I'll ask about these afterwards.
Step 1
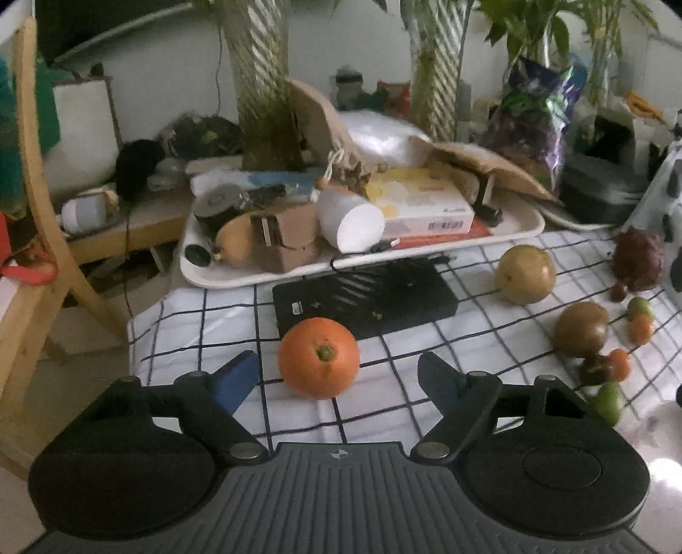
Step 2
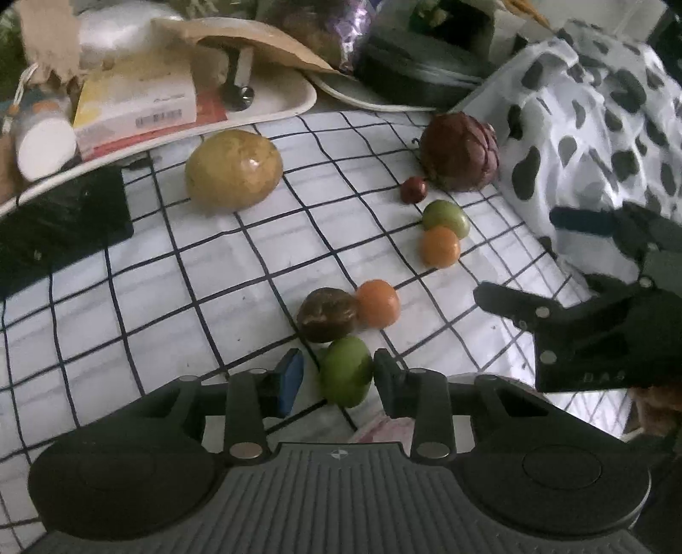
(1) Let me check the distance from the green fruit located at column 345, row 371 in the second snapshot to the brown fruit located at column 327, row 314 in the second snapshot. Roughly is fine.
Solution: The distance is about 3 centimeters.
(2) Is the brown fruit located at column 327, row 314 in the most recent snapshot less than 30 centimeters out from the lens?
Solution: Yes.
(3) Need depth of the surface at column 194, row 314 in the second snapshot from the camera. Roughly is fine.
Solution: The depth is 16 centimeters.
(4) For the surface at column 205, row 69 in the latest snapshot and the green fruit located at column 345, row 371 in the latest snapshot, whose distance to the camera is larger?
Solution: The more distant is the surface at column 205, row 69 in the latest snapshot.
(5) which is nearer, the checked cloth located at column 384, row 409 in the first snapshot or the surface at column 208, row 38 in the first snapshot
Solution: Looks like the checked cloth located at column 384, row 409 in the first snapshot.
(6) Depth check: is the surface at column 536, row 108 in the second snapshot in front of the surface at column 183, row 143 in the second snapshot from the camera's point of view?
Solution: No.
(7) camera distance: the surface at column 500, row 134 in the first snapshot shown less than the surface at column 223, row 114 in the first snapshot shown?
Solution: Yes.
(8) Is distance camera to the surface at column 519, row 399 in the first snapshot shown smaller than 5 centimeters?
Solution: No.
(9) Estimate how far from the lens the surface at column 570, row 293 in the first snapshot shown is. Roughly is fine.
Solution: Depth: 26 centimeters.
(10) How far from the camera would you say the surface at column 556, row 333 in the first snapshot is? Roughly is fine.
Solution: About 21 centimeters from the camera.
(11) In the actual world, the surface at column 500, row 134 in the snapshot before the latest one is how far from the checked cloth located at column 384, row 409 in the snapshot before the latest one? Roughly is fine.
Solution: 41 centimeters
